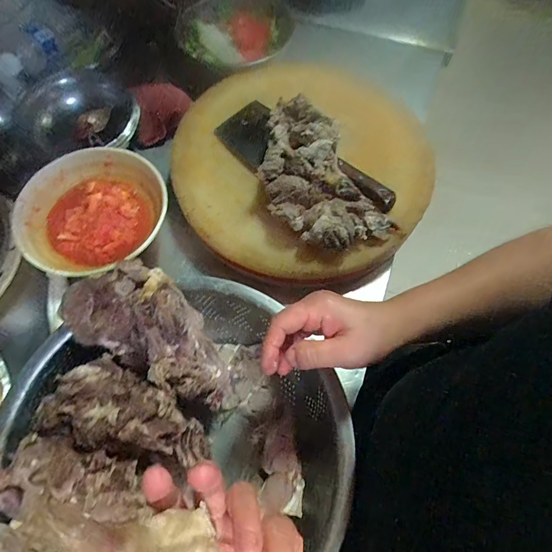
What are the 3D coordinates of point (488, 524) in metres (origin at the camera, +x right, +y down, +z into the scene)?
(0.225, 0.263, 0.392)

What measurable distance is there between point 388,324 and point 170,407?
220mm

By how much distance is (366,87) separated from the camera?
81.4 centimetres

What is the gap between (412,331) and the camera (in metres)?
0.328

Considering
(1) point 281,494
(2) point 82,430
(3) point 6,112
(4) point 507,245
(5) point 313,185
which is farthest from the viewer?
(3) point 6,112

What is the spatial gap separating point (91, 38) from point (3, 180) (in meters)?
0.355

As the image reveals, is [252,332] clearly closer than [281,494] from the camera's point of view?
No

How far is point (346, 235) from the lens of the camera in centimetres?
48.3

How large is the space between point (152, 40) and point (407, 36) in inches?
20.71

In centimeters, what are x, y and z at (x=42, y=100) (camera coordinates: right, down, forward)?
(-38.3, -28.8, 60.7)

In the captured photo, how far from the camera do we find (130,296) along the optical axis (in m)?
0.383

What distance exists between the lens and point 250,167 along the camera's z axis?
0.586 metres

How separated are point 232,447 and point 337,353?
249 mm

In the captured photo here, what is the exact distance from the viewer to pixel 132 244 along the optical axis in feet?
1.834

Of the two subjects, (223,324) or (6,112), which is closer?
(223,324)

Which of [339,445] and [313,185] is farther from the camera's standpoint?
[313,185]

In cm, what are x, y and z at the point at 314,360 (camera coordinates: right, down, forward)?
(3.3, 7.3, 32.0)

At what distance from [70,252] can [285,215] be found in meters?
0.317

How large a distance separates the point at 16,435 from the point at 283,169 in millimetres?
441

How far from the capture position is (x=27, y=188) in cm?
53.7

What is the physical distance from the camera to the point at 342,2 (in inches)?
32.44

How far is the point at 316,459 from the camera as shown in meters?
0.484

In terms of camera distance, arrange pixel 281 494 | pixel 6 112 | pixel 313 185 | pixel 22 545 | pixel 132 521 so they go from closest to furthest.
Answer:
1. pixel 22 545
2. pixel 132 521
3. pixel 281 494
4. pixel 313 185
5. pixel 6 112
